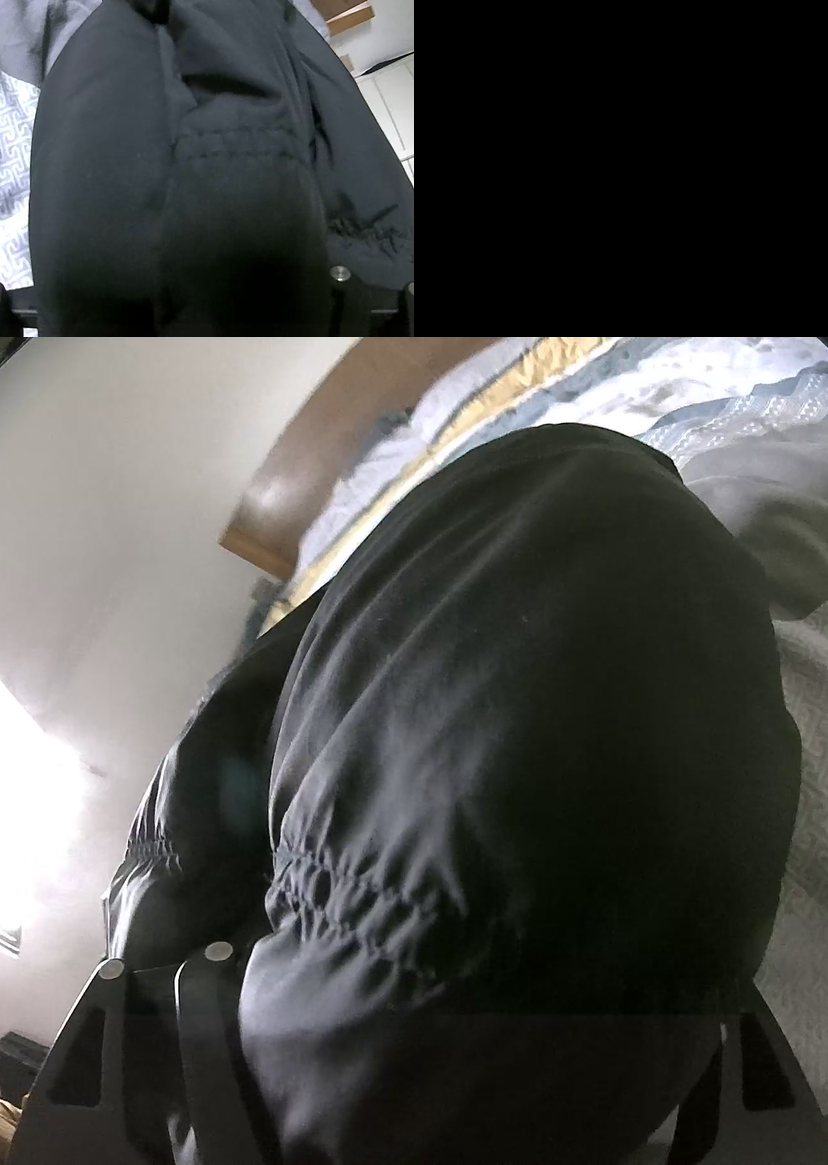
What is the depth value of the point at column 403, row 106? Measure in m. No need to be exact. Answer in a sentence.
Its depth is about 1.5 meters.
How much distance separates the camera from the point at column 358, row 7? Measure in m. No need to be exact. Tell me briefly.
About 1.3 meters.
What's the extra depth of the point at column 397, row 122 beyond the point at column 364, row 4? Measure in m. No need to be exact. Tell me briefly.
Around 0.2 meters deeper.
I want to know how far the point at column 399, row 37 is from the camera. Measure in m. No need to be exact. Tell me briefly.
1.4 meters from the camera.
